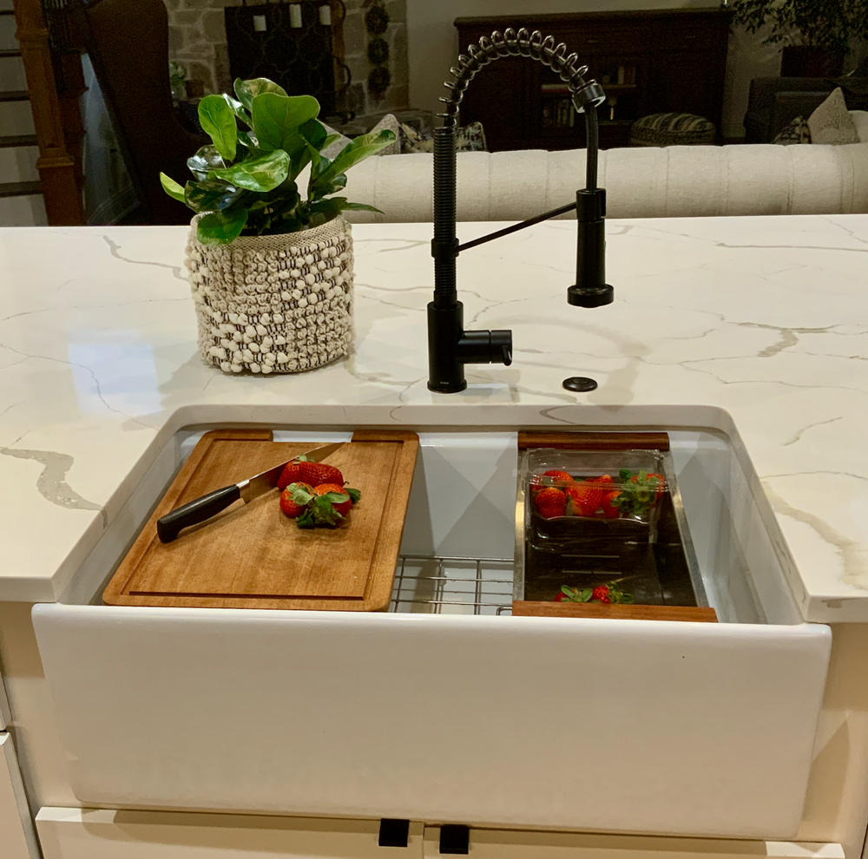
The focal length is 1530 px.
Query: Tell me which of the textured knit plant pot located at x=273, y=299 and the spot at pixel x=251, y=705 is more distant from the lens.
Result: The textured knit plant pot located at x=273, y=299.
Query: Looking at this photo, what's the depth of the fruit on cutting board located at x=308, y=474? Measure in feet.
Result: 6.2 ft.
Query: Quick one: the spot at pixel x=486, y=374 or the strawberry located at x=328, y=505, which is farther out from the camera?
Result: The spot at pixel x=486, y=374.
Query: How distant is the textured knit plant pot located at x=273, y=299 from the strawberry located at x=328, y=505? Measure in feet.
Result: 1.1 ft.
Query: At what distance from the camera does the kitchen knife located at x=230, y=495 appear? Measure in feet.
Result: 6.1 ft.
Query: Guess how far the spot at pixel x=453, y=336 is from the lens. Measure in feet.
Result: 6.6 ft.
